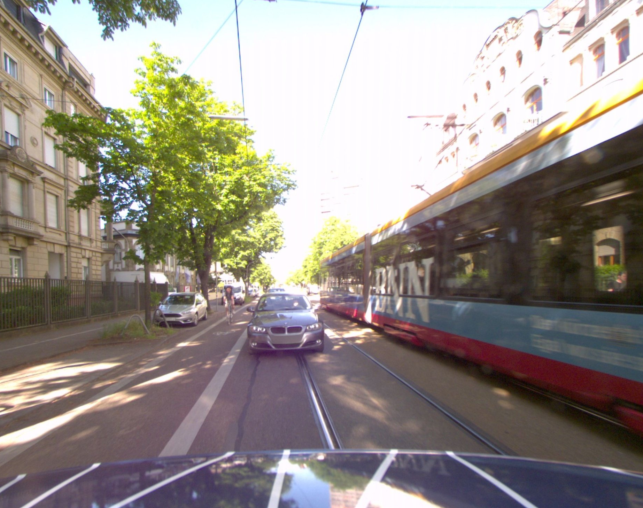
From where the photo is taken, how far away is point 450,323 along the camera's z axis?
18.1 feet

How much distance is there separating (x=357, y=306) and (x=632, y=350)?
8855 mm

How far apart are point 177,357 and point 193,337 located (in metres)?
3.40

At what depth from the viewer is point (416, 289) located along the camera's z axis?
6925mm

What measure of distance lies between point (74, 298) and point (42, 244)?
9210 millimetres

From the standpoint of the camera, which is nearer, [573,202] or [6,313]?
[573,202]

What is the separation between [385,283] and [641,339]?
6.21m

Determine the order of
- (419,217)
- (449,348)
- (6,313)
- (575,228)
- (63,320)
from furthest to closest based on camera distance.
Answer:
(63,320)
(6,313)
(419,217)
(449,348)
(575,228)

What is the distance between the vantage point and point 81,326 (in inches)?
483

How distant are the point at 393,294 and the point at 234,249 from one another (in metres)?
30.7

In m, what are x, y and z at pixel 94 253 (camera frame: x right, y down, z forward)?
(-17.87, -0.05, 23.26)

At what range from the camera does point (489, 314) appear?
14.9 ft

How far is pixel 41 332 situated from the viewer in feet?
32.9

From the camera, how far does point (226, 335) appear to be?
11.2 metres

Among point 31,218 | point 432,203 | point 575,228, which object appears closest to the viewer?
point 575,228

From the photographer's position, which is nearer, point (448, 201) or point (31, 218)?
point (448, 201)

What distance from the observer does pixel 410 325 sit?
7124 millimetres

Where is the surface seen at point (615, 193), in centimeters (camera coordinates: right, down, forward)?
(246, -49, 306)

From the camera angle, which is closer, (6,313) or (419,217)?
(419,217)

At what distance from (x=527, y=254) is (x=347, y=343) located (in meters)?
4.69

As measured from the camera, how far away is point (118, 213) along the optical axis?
10412 millimetres

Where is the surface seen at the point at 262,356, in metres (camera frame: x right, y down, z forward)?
(-1.24, 2.14, 6.33)

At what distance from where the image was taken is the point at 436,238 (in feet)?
20.0
